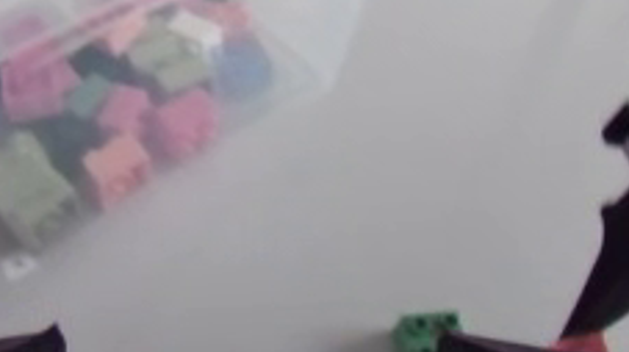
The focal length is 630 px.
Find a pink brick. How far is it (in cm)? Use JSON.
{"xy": [184, 120], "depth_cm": 33.6}
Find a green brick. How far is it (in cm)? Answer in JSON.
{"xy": [419, 331], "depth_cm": 29.4}
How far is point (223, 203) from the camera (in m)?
0.36
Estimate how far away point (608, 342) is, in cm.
31.3
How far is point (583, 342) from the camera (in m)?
0.25
